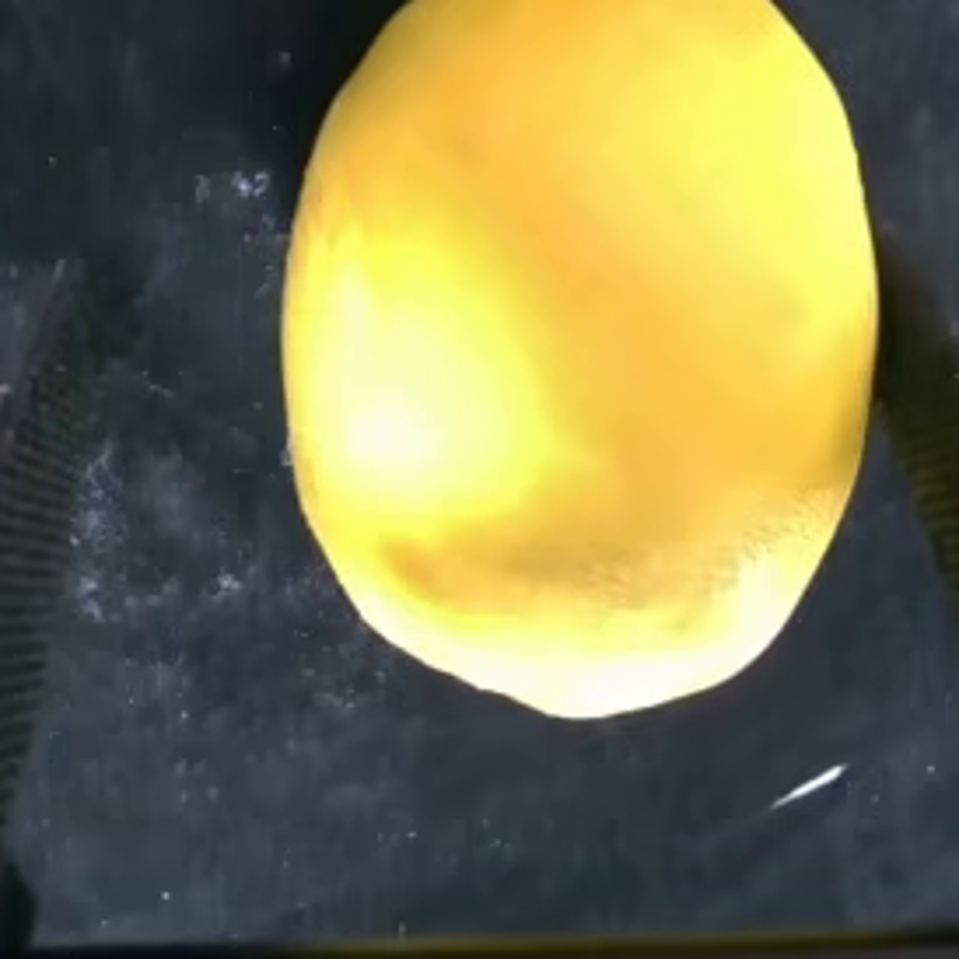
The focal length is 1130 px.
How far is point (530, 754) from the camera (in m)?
0.20
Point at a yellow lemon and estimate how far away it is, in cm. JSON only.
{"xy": [582, 299], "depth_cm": 10.2}
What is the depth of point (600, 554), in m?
0.11
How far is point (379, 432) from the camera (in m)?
0.11
